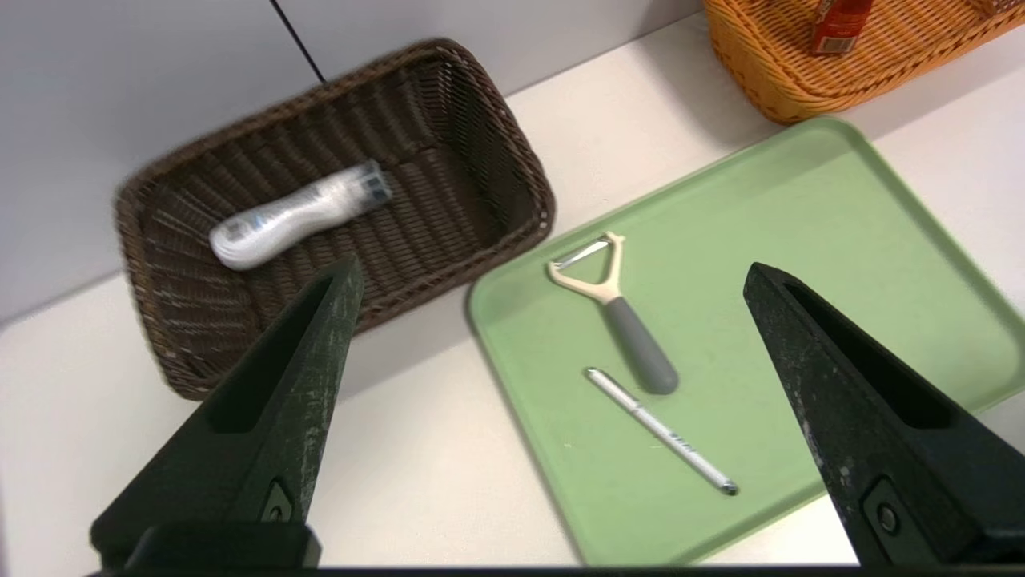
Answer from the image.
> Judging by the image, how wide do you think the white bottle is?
1.4 inches.
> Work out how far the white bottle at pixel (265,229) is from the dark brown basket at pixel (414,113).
6.4 inches.
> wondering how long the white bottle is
6.0 inches.
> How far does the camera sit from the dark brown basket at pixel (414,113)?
17.9 inches.
